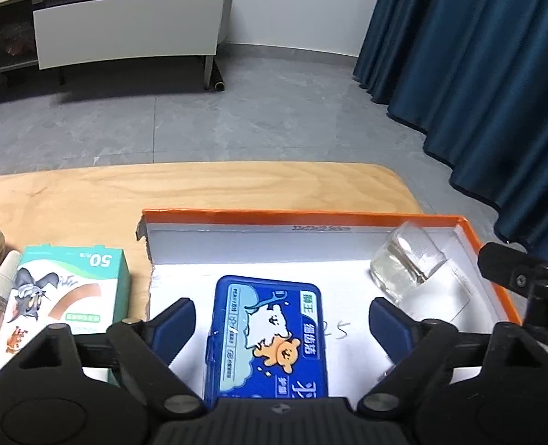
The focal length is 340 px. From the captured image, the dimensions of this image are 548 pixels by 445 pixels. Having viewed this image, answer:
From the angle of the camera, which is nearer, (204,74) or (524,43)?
(524,43)

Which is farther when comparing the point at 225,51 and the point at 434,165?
the point at 225,51

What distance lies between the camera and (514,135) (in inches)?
33.16

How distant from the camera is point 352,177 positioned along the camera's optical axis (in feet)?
1.067

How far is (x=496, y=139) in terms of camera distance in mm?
878

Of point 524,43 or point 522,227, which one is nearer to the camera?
point 524,43

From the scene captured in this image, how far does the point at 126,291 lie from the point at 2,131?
1.143 m

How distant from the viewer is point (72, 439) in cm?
4.3

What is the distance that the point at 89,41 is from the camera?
2.691 feet

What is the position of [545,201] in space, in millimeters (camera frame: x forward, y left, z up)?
(777, -819, 68)

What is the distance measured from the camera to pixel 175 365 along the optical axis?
0.172 meters

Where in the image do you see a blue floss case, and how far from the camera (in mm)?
(269,338), 160 mm

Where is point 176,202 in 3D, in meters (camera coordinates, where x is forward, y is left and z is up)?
(0.260, 0.077, 0.016)

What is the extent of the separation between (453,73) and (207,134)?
903mm

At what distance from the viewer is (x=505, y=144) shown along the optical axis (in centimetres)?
87.5

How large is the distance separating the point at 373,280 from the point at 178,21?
987 millimetres

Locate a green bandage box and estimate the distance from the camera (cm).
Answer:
(68, 293), 15.7 cm

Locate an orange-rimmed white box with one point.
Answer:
(467, 256)

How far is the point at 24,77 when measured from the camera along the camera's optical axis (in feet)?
3.492

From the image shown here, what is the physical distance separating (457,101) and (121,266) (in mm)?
1186
